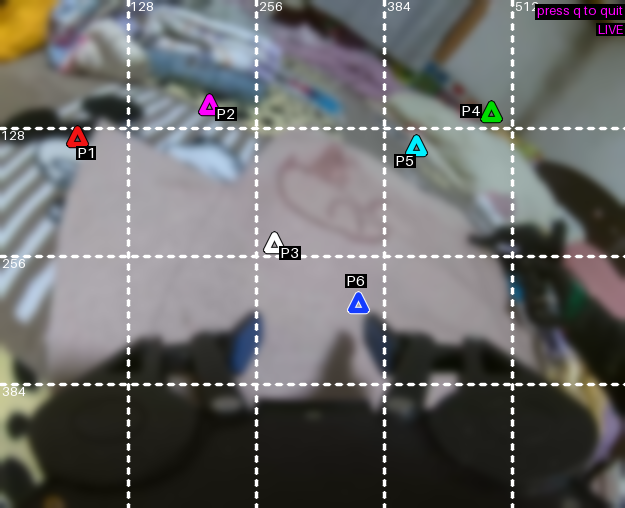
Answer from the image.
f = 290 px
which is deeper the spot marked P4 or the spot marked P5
The spot marked P4.

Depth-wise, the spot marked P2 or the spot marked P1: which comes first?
The spot marked P1.

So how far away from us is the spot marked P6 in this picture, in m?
0.22 m.

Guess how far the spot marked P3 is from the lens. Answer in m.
0.21 m.

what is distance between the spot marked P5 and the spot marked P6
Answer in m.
0.90 m.

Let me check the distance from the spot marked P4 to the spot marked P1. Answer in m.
2.08 m.

